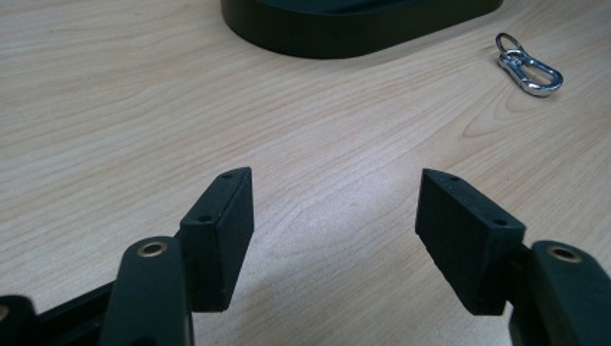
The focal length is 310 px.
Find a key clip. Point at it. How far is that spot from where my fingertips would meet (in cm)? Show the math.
Where the fingertips would meet: at (333, 191), depth: about 11.2 cm
Key clip: at (515, 58), depth: about 22.3 cm
Ahead = object depth - fingertip depth = 22.3 - 11.2 = 11.1 cm
Right of the fingertips: about 14.2 cm
Down from the fingertips: about -8.9 cm
Straight-line distance = sqrt(ahead^2 + right^2 + down^2) = sqrt(11.1^2 + 14.2^2 + (-8.9)^2) = 20.1 cm
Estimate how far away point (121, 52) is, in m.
0.205
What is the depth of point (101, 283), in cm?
11.4
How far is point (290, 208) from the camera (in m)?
0.140
